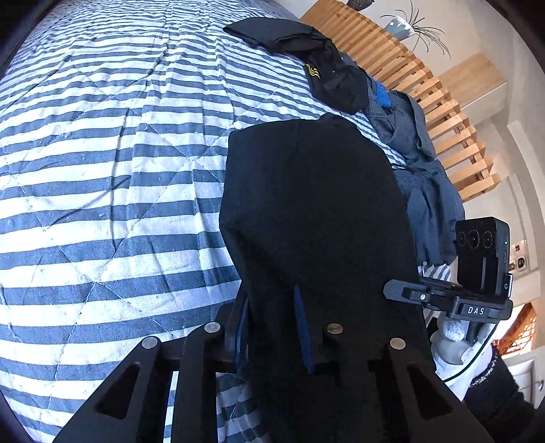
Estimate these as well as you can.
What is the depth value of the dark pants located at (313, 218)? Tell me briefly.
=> Estimated at 133 mm.
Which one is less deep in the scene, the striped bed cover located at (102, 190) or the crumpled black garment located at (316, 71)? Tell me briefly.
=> The striped bed cover is in front.
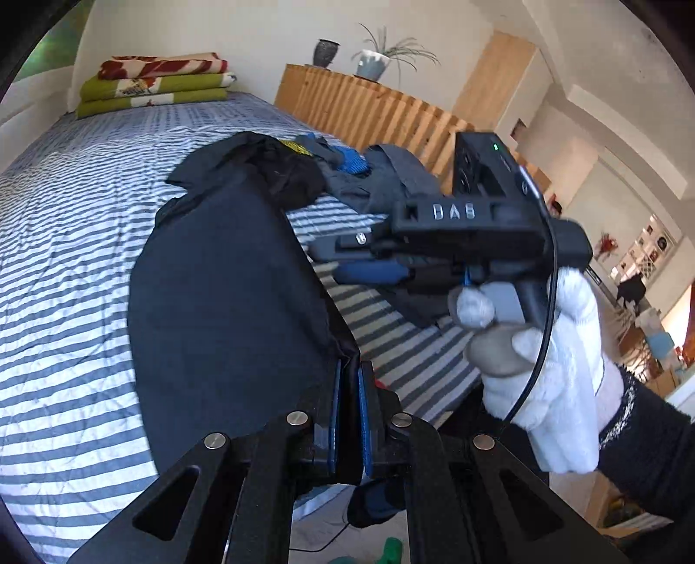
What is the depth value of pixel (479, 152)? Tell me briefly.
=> Estimated at 126 mm.
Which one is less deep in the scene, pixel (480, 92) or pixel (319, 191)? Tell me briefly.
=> Pixel (319, 191) is in front.
